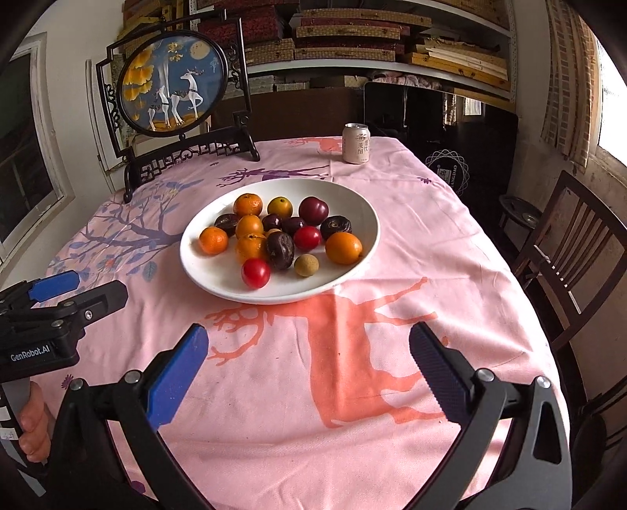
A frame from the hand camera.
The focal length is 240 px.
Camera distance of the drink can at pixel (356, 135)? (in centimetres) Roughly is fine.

Roughly 48 centimetres from the viewpoint.

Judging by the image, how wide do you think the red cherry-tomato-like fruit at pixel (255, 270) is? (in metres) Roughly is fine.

That'd be about 0.03 metres.

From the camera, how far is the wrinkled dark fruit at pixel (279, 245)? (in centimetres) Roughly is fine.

I'd estimate 25 centimetres.

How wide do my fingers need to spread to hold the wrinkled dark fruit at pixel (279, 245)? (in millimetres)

Maybe 30 millimetres.

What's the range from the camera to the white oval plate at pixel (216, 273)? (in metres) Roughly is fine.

Somewhere near 0.27 metres.

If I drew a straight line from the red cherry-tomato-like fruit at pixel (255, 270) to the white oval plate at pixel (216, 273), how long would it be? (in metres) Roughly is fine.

Approximately 0.07 metres.

